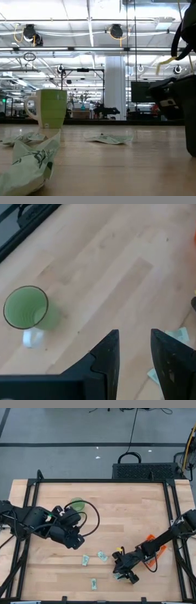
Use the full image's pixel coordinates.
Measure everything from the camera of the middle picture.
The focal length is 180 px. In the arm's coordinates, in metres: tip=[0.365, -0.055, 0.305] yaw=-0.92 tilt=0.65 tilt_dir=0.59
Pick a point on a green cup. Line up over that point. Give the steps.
Green cup: pixel (26, 307)
Spot straight below the gripper: (116, 352)
Gap right in the picture ≈ -0.199 m
Gap up in the picture ≈ 0.094 m
Picture right, in the arm's axes = (cos(yaw), sin(yaw)) = (cos(-0.92), sin(-0.92)) = (0.606, -0.796)
Picture up, in the arm's axes = (-sin(yaw), cos(yaw)) = (0.796, 0.606)
Move = gap right · picture right + gap up · picture up = -0.199 · (0.606, -0.796) + 0.094 · (0.796, 0.606) = (-0.046, 0.215) m
Target = tip + move = (0.365, -0.055) + (-0.046, 0.215) = (0.319, 0.160) m
Distance to move = √((-0.046)² + 0.215²) = 0.220 m
Lined up before moving (within 0.02 m)? 0.220 ≥ 0.02, so no
